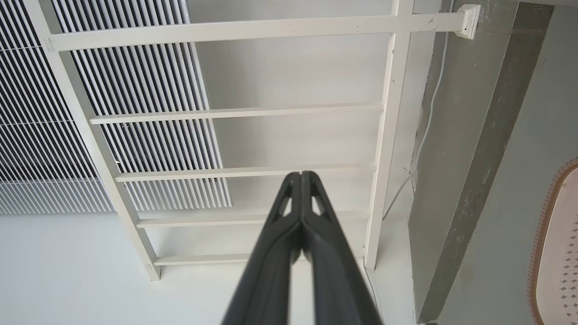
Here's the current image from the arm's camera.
**Which is closer to where the photo was taken from, the spot at pixel (477, 9) or the spot at pixel (179, 300)? Reply in plain English.**
That would be the spot at pixel (477, 9).

**is the spot at pixel (461, 48) closer than 40 inches to the camera**
Yes

**depth from camera for the spot at pixel (136, 126)
Give it in inches. Reply in plain English.**
Maybe 33.2 inches.

**Depth to the spot at pixel (62, 243), please. Give it in inches. Reply in plain English.**
The depth is 46.7 inches.

**how far away is the spot at pixel (38, 105) from the camera in this shot
Give it in inches. Reply in plain English.**
Around 36.2 inches.

